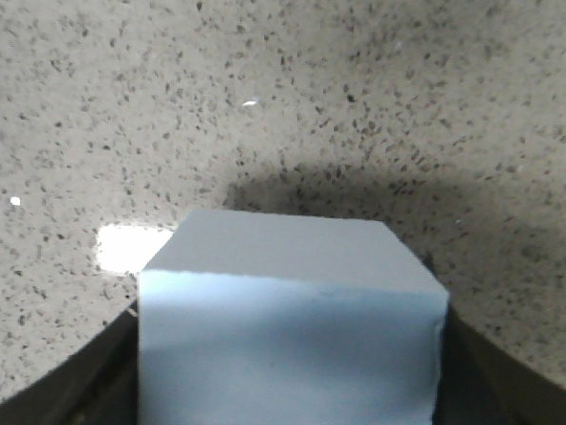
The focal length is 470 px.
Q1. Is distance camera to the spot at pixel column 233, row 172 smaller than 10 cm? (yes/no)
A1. no

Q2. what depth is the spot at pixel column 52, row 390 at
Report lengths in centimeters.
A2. 7.5 cm, roughly.

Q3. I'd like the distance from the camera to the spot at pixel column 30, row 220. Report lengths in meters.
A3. The depth is 0.171 m.

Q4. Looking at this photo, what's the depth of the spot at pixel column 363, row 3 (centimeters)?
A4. The depth is 15.6 cm.

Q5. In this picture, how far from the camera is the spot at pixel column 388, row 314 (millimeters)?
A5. Approximately 91 mm.

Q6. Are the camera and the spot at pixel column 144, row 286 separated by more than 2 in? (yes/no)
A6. yes

